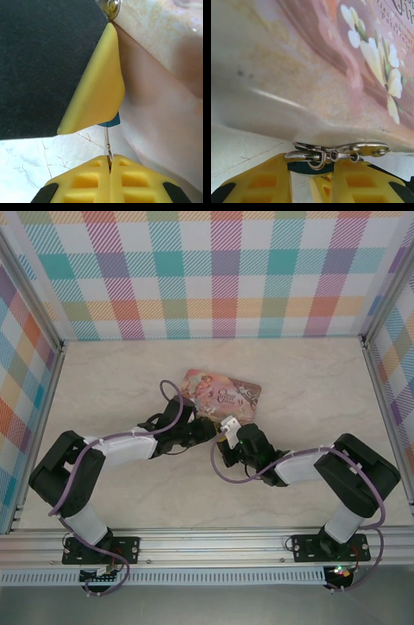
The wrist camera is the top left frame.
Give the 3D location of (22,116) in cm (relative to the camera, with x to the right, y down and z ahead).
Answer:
(-1.8, 0.3, 3.9)

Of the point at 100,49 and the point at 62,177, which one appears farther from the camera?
the point at 62,177

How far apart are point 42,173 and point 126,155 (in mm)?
69

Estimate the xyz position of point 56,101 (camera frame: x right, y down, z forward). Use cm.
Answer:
(-1.1, 0.0, 4.3)

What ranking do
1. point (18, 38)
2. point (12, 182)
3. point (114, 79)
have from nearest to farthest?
point (18, 38) → point (114, 79) → point (12, 182)

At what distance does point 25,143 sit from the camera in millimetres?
149

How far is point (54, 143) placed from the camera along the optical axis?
5.77 inches

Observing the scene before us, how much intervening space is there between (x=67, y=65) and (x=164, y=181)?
56 mm

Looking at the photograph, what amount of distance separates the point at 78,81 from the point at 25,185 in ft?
0.406

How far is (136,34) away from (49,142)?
4.78 inches

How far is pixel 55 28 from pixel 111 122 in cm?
4.8

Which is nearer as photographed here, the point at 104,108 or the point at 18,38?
the point at 18,38

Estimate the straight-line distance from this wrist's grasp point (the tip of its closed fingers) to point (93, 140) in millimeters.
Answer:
53

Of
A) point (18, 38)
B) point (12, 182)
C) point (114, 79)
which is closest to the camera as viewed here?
point (18, 38)

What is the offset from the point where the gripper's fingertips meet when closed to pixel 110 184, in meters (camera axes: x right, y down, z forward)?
(-0.001, -0.004, -0.030)

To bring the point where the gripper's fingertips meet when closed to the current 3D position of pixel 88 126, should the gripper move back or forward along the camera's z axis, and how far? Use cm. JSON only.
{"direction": "back", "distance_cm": 3.8}

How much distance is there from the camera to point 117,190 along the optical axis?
5.9 cm

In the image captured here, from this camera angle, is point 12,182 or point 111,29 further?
point 12,182

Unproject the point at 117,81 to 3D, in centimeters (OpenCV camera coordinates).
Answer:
(0.6, -0.7, 6.2)

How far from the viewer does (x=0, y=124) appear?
37 millimetres

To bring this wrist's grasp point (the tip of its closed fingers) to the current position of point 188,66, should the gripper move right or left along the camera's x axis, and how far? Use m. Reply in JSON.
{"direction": "right", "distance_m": 0.021}

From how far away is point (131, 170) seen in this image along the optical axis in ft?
0.239

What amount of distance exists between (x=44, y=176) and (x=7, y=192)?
2.9 centimetres

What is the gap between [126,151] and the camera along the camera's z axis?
13.7 centimetres

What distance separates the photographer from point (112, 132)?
14.7cm

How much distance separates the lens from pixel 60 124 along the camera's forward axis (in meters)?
0.044

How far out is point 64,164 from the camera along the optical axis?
0.136 metres
